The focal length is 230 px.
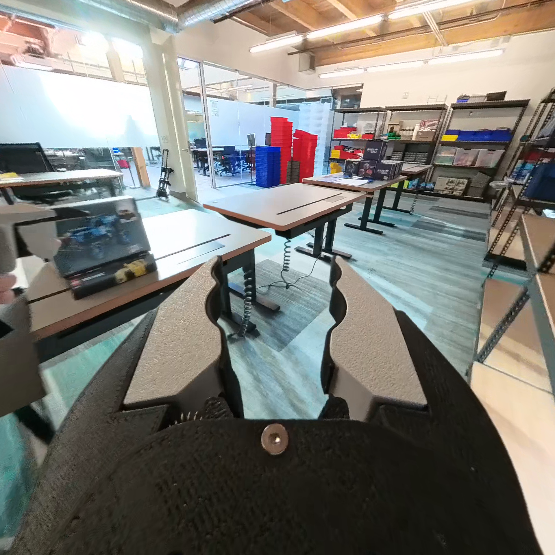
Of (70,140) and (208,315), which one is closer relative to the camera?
(208,315)

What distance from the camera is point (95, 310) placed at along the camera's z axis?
2.278ft

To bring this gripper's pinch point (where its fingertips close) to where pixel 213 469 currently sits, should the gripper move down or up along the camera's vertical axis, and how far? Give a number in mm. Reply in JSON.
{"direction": "down", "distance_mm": 51}

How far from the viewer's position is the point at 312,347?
147.1cm

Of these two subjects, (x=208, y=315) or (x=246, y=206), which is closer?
(x=208, y=315)

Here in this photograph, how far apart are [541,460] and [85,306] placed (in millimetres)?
1712

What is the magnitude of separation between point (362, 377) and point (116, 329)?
1.89 meters

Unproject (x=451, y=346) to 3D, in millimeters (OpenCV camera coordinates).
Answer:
(1126, 447, 1508)

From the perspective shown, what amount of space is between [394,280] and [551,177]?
5.691ft

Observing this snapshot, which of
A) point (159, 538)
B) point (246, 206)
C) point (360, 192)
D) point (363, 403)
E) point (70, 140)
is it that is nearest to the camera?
point (159, 538)

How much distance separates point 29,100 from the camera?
3.20m

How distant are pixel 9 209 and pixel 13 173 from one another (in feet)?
13.81

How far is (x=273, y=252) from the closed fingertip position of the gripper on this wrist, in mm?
2547

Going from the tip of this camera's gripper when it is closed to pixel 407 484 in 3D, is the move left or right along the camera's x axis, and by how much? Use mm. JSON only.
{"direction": "right", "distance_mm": 25}

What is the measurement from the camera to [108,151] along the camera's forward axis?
4.11 meters

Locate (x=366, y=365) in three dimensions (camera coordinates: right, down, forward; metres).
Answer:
(0.027, 0.026, 0.070)

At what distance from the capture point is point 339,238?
307.6 centimetres

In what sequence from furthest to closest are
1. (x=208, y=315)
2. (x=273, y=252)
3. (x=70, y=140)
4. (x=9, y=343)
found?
(x=70, y=140) > (x=273, y=252) > (x=9, y=343) > (x=208, y=315)

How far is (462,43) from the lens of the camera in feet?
15.89

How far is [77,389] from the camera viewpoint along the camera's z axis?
1.19 metres

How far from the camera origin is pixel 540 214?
3.76m

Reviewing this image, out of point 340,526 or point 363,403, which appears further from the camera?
point 363,403

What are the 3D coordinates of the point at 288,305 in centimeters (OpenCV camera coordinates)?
(8.8, 21.9, 183.1)

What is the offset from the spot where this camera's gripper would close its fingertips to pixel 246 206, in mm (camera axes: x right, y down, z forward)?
(-217, -483, 1477)

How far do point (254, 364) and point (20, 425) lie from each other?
1.08 metres

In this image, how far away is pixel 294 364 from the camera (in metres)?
1.36

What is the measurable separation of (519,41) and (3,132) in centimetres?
872.7
